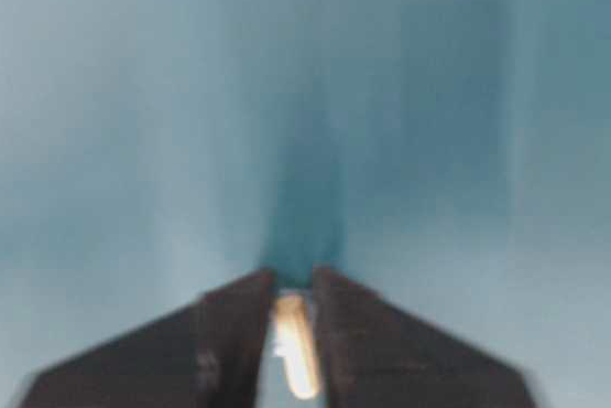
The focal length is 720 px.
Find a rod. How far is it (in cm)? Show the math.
Position in the image: (296, 344)
Endpoints: (285, 293), (302, 399)
Size in pixels = √((302 − 285)² + (399 − 293)²) = 107 px
Actual size ≈ 2.8 cm
Depth = focal length × actual size / size in pixels = 720 × 2.8 / 107 = 18.8 cm
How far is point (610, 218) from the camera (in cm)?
17.1
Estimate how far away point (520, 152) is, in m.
0.17
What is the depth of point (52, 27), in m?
0.16
